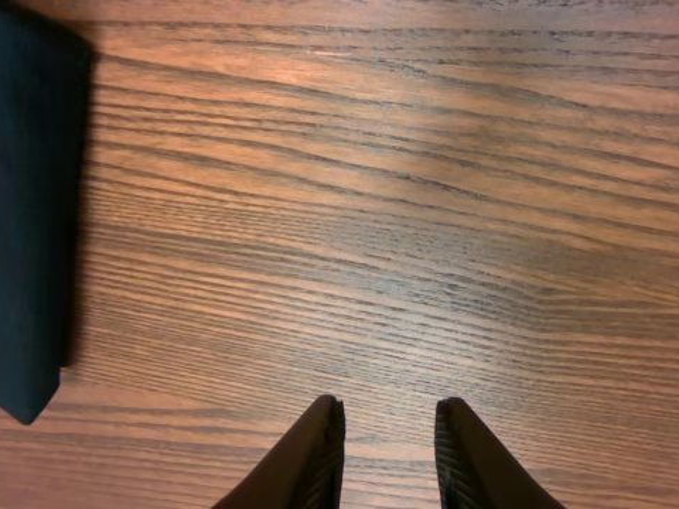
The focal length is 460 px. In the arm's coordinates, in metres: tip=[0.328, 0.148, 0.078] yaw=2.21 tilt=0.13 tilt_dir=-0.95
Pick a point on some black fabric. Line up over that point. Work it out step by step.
Black fabric: pixel (13, 58)
Going straight down, the gripper lands at: (418, 251)
Offset right in the picture ≈ -0.136 m
Offset up in the picture ≈ 0.067 m
Picture right, in the arm's axes = (cos(yaw), sin(yaw)) = (cos(2.21), sin(2.21)) = (-0.597, 0.803)
Picture up, in the arm's axes = (-sin(yaw), cos(yaw)) = (-0.803, -0.597)
Move = offset right * picture right + offset up * picture up = -0.136 * (-0.597, 0.803) + 0.067 * (-0.803, -0.597) = (0.027, -0.149) m
Target = tip + move = (0.328, 0.148) + (0.027, -0.149) = (0.355, -0.001) m
Distance to move = sqrt(0.027^2 + (-0.149)^2) = 0.151 m
Lined up before moving (within 0.02 m)? 0.151 >= 0.02, so no
